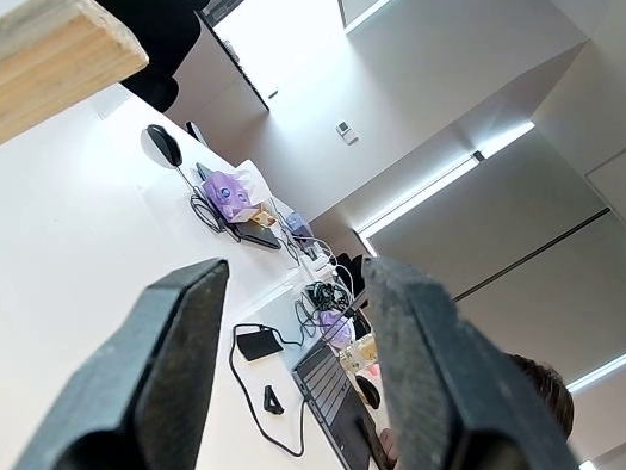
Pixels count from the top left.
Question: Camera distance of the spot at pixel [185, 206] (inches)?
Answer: 26.8 inches.

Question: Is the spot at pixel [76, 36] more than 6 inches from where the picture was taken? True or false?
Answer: false

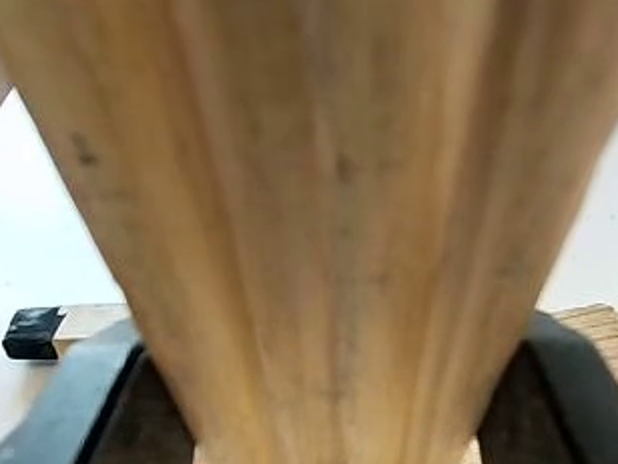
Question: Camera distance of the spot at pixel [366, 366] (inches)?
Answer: 2.5 inches.

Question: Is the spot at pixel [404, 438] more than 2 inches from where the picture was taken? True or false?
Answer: true

